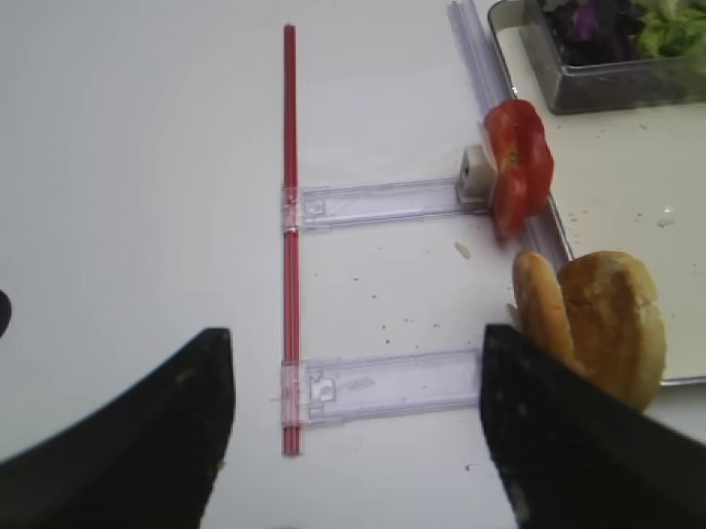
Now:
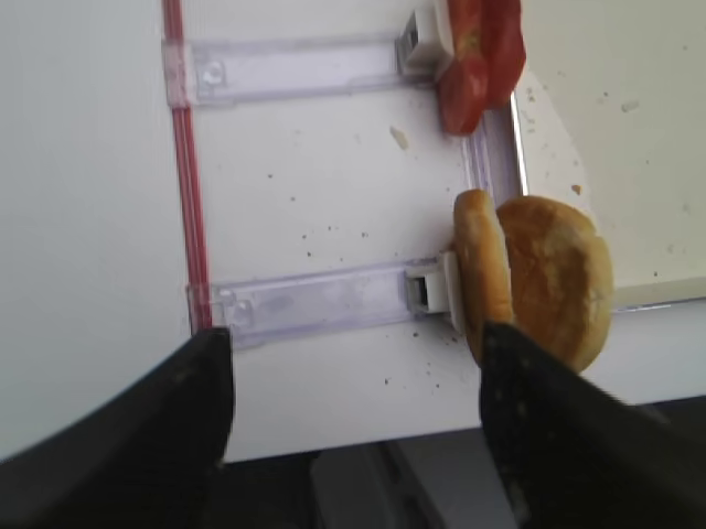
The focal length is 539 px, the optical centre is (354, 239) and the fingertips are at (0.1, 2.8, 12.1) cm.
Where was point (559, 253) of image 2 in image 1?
[607, 285]
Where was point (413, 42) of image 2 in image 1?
[467, 171]
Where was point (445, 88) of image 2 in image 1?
[496, 205]
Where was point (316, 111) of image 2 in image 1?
[394, 232]
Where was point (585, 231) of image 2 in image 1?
[623, 258]
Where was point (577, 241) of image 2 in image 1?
[617, 266]
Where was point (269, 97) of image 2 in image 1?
[358, 223]
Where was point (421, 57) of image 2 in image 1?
[474, 182]
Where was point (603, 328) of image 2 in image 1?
[658, 331]
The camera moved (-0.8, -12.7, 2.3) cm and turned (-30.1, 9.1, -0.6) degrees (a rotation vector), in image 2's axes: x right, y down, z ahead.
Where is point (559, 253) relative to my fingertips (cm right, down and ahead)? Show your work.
Same point in image 1: (607, 285)
Lens distortion: small
Without the rotation = (607, 285) rotated by (30.1, -9.1, 0.6) degrees = (527, -6)
Disparity in y = -6 - 253 = -259 px
Pixels from centre = -6 - 239 = -245 px
Depth = (focal length * move down - pixels from centre * move ahead) / disparity = (539 * (-12.7) - (-245) * 2.3) / (-259) = (-6845.3 - (-563.5)) / (-259) = -6281.8 / (-259) = 24.3 cm
Right of the camera = (x - centre x) * depth / focal length = (559 - 354) * 24.3 / 539 = 9.2 cm
Down from the camera = (y - centre y) * depth / focal length = (253 - 239) * 24.3 / 539 = 0.6 cm
From the fingertips = (right, down, depth) - fingertips = (9.2, 0.6, 24.3) - (0.1, 2.8, 12.1) = (9.1, -2.2, 12.2) cm
Between the fingers? no
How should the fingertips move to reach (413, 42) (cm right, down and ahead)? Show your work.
Same point in image 1: (467, 171)
Lens distortion: small
Without the rotation = (467, 171) rotated by (30.1, -9.1, 0.6) degrees = (397, -165)
Disparity in y = -165 - 42 = -207 px
Pixels from centre = -165 - 239 = -404 px
Depth = (focal length * move down - pixels from centre * move ahead) / disparity = (539 * (-12.7) - (-404) * 2.3) / (-207) = (-6845.3 - (-929.2)) / (-207) = -5916.1 / (-207) = 28.6 cm
Right of the camera = (x - centre x) * depth / focal length = (413 - 354) * 28.6 / 539 = 3.1 cm
Down from the camera = (y - centre y) * depth / focal length = (42 - 239) * 28.6 / 539 = -10.5 cm
From the fingertips = (right, down, depth) - fingertips = (3.1, -10.5, 28.6) - (0.1, 2.8, 12.1) = (3.0, -13.3, 16.5) cm
Between the fingers? no
